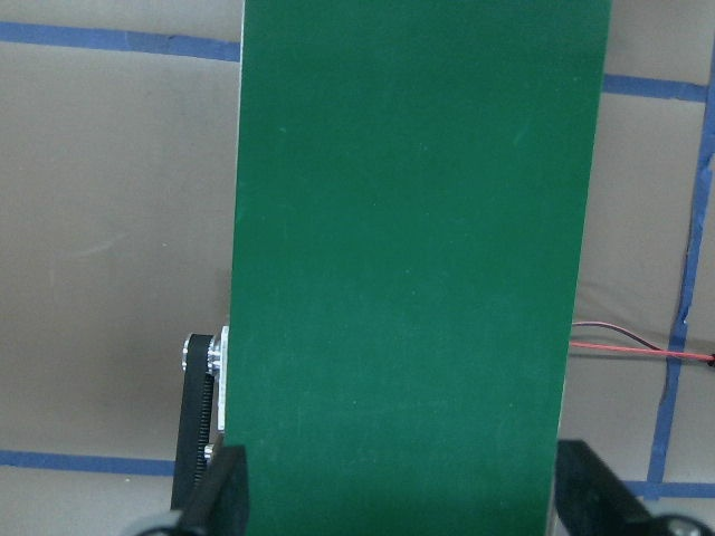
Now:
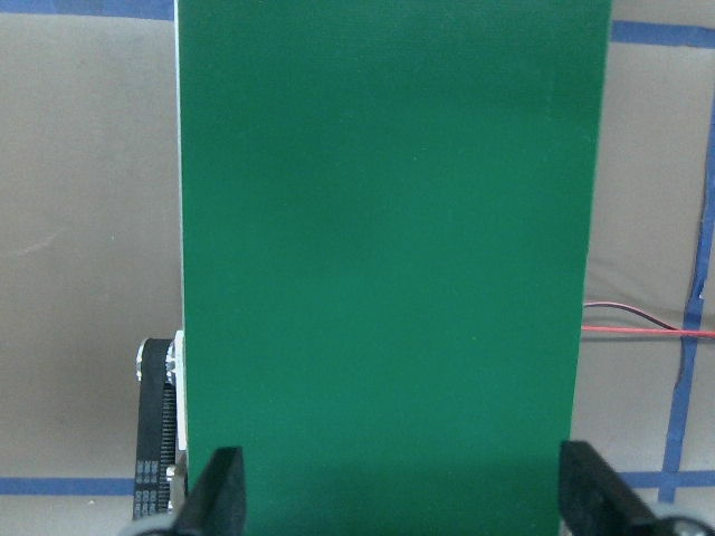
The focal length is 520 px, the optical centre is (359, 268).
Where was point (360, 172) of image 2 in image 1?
[385, 198]
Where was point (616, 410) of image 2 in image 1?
[604, 422]
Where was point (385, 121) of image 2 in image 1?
[409, 157]
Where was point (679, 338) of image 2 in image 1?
[665, 359]
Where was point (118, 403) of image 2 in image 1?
[158, 391]
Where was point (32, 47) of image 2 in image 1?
[107, 78]
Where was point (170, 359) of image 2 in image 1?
[211, 352]
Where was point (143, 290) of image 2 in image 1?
[187, 292]
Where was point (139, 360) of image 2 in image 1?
[184, 351]
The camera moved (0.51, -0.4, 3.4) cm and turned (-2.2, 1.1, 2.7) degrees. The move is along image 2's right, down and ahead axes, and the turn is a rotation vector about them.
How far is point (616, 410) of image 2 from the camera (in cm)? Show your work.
Same point in image 1: (604, 422)
Lens distortion: small
With the camera's turn undone = (604, 422) rotated by (2.2, -1.1, -2.7) degrees = (596, 388)
Parallax in y = 388 − 410 = -22 px
Pixels from centre = 388 − 268 = 120 px
Depth = (focal length × move down − pixels from centre × move ahead) ÷ parallax = (520 × (-0.4) − 120 × 3.4) ÷ (-22) = (-208 − 408) ÷ (-22) = -616 ÷ (-22) = 28.0 cm
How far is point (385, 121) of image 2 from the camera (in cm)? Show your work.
Same point in image 1: (409, 157)
Lens distortion: small
With the camera's turn undone = (409, 157) rotated by (2.2, -1.1, -2.7) degrees = (394, 134)
Parallax in y = 134 − 121 = 13 px
Pixels from centre = 134 − 268 = -134 px
Depth = (focal length × move down − pixels from centre × move ahead) ÷ parallax = (520 × (-0.4) − (-134) × 3.4) ÷ 13 = (-208 − (-455.6)) ÷ 13 = 247.6 ÷ 13 = 19.0 cm
